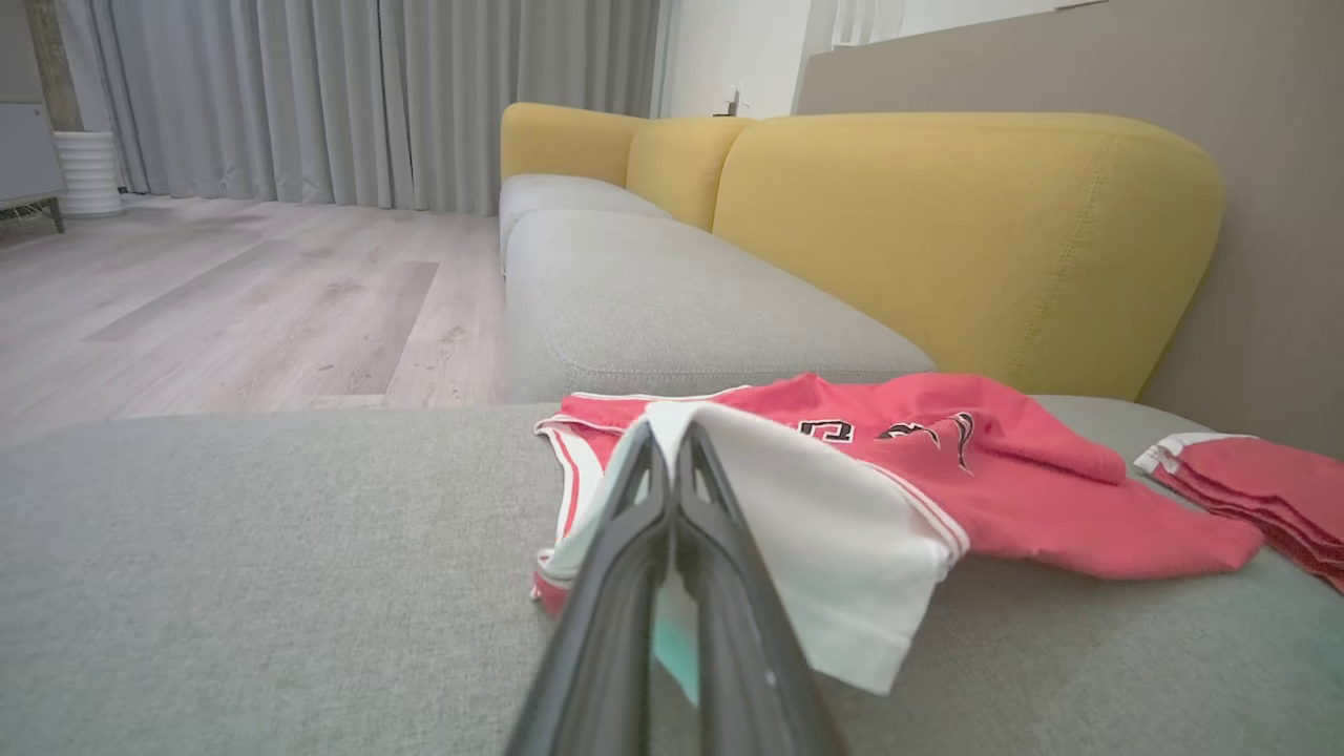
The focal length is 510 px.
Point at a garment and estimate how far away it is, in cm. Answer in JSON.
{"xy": [1211, 463], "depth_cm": 34.6}
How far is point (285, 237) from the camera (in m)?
2.135
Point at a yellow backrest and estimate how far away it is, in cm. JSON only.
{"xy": [1010, 229], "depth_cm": 66.2}
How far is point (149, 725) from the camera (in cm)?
14.9
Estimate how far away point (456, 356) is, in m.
1.292
